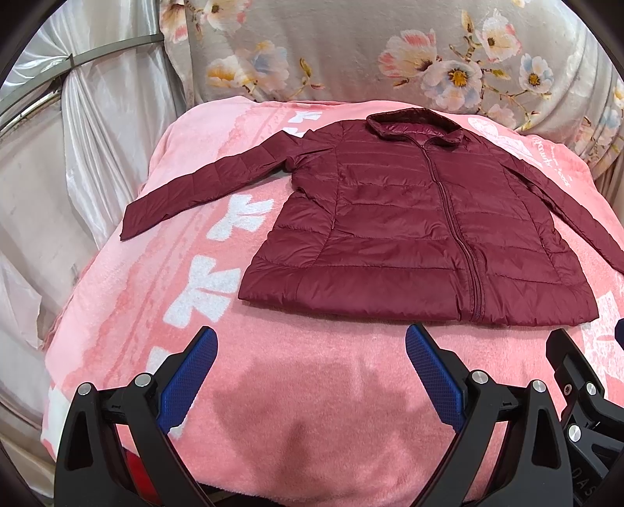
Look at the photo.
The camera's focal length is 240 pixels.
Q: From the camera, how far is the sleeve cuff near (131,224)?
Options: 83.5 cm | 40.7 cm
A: 40.7 cm
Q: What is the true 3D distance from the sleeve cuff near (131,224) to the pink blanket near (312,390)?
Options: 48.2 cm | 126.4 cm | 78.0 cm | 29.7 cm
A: 48.2 cm
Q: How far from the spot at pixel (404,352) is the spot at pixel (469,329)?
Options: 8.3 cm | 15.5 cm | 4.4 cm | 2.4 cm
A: 8.3 cm
